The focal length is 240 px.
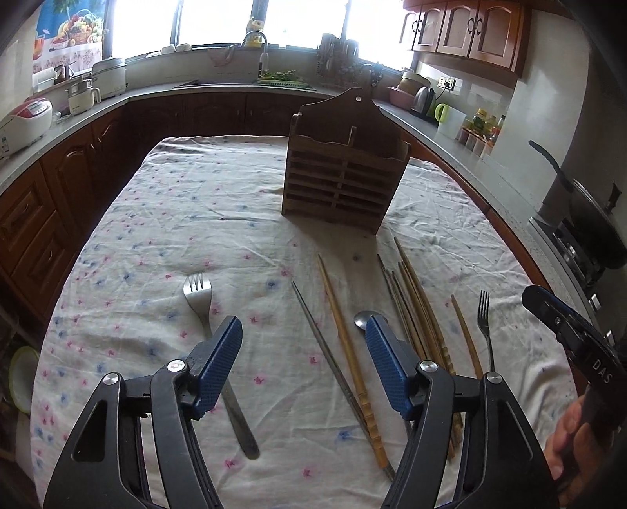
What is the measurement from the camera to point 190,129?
43.42 inches

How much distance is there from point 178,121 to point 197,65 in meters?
0.63

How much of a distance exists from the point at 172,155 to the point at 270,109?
879 millimetres

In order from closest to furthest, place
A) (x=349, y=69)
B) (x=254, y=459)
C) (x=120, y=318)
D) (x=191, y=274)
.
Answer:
(x=254, y=459), (x=120, y=318), (x=191, y=274), (x=349, y=69)

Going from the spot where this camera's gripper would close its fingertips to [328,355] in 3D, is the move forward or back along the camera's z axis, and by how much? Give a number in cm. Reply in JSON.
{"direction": "forward", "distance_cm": 7.3}

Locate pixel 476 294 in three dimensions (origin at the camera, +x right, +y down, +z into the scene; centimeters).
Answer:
(25.7, 5.5, 28.4)

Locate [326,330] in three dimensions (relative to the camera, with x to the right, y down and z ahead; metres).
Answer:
(0.023, 0.069, 0.221)

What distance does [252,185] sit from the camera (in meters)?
0.37

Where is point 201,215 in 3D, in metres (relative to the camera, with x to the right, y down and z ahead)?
(-0.136, -0.056, 0.306)

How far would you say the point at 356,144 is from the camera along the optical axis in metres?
0.30

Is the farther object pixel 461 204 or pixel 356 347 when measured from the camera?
pixel 461 204

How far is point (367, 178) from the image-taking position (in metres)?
0.28

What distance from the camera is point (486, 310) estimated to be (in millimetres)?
258

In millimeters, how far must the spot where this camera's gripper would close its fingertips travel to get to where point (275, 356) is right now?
85

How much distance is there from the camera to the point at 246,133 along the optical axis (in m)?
1.18

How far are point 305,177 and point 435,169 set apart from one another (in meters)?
0.51

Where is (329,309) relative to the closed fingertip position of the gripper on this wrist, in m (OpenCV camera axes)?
(0.028, 0.018, 0.107)

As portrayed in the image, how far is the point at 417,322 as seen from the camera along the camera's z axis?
239 mm

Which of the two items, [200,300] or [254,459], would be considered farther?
[200,300]

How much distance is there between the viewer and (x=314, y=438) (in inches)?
5.87

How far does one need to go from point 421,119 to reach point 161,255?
1501 millimetres

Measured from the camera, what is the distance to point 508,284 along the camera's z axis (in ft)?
1.01

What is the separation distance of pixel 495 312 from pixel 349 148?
1.010 feet

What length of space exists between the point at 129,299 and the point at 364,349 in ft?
0.79

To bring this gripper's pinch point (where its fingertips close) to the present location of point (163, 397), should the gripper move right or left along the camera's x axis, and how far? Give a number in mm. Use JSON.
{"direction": "left", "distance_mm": 42}

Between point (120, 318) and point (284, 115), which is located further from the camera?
point (284, 115)

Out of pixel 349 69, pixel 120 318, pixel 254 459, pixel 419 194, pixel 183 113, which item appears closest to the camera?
pixel 254 459
